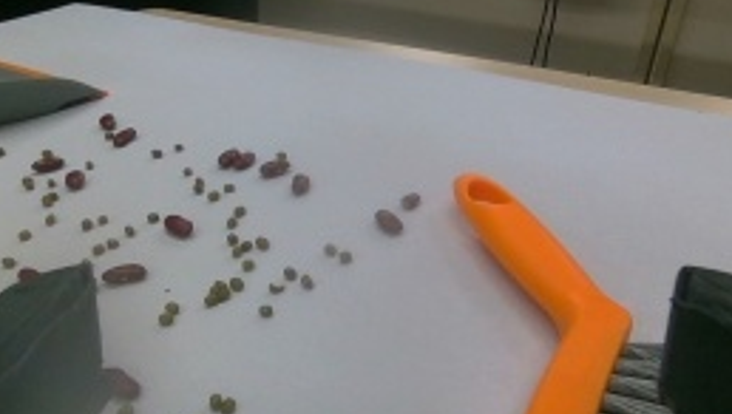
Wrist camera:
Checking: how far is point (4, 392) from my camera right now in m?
0.061

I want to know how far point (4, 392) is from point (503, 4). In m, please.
1.546

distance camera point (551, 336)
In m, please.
0.204

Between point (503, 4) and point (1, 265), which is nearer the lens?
point (1, 265)

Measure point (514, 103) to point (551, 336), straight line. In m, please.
0.222

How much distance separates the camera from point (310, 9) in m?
1.748

